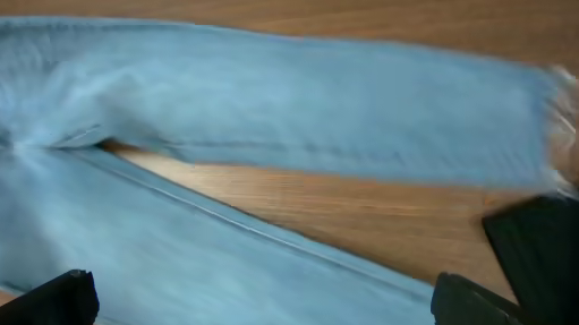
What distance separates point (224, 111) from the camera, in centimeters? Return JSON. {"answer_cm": 47.0}
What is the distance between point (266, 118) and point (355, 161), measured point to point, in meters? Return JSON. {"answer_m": 0.120}
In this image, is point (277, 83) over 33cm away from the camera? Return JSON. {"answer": true}
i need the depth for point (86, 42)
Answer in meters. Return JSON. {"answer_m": 0.543}
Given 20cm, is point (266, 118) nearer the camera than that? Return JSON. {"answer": false}
